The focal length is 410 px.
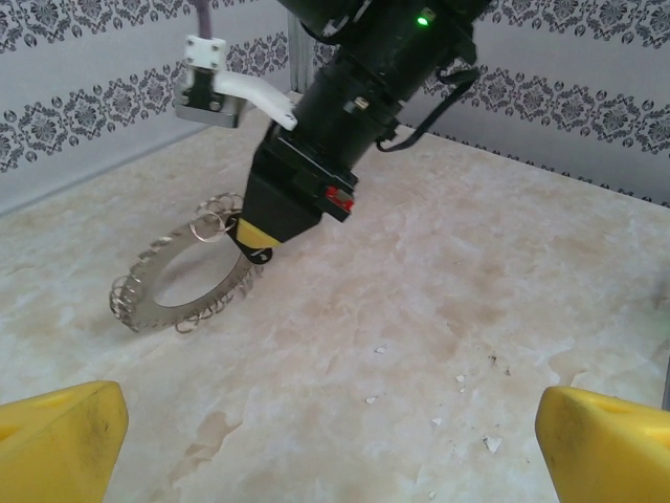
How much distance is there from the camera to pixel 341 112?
0.814 feet

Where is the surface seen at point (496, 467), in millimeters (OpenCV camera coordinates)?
(124, 156, 300)

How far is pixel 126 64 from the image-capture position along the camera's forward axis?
612 millimetres

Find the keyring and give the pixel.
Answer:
(147,297)

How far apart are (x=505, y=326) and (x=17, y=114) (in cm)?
64.1

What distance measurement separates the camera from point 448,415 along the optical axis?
0.330 meters

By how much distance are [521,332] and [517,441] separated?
112mm

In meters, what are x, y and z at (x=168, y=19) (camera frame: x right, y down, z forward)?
(-0.250, -0.367, 0.636)

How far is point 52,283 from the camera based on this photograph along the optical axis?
0.435m

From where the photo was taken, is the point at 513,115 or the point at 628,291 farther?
the point at 513,115

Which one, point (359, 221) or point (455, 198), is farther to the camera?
point (455, 198)

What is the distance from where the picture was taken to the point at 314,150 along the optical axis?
10.16 inches

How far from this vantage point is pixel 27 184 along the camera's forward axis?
56.3 centimetres

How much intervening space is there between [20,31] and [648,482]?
2.239 ft

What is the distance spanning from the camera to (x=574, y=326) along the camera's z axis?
1.311 feet

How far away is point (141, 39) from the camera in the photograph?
24.27 inches

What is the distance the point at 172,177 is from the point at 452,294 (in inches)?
16.67

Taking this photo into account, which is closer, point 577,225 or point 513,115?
point 577,225
